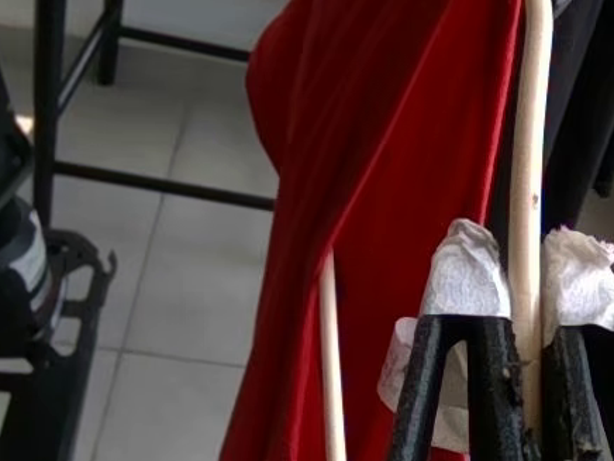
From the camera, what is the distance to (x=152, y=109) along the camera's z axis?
1.735 metres

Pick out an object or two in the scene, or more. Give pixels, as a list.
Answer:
- clothes hanger [531,107]

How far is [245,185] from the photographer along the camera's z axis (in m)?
1.631

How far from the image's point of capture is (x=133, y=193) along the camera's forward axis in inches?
62.17

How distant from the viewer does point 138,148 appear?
1.660 metres

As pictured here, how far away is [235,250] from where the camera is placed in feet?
4.960

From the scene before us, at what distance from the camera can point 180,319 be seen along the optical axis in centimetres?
140.7

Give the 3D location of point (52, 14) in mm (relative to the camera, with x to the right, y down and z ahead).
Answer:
(-317, -274, 1246)

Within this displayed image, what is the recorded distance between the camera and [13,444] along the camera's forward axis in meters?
0.625

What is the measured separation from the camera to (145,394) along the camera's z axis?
1.310m

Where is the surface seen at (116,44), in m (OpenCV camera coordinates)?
(-0.326, -0.326, 1.699)

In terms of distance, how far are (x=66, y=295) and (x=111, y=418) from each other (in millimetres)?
609
